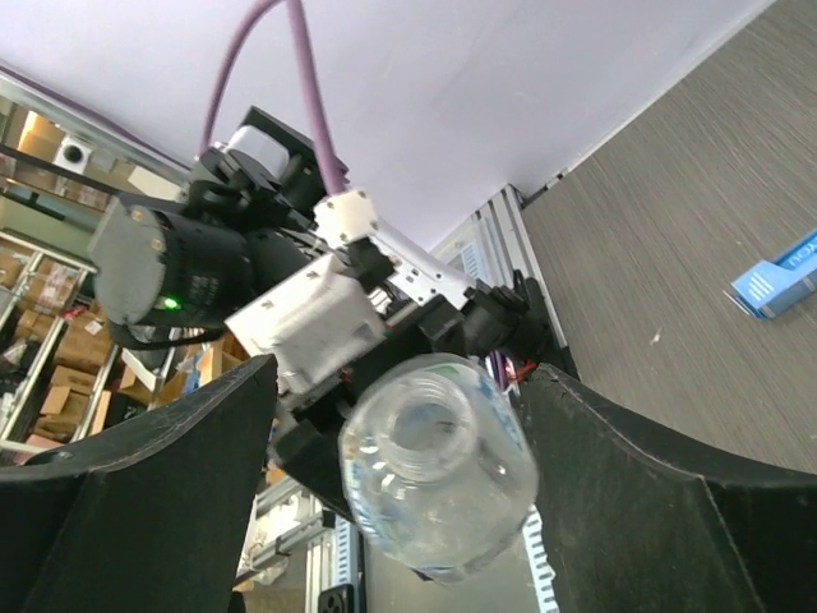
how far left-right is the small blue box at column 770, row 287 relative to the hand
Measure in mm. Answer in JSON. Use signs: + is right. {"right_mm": 325}
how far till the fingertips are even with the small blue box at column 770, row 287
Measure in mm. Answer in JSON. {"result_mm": 217}
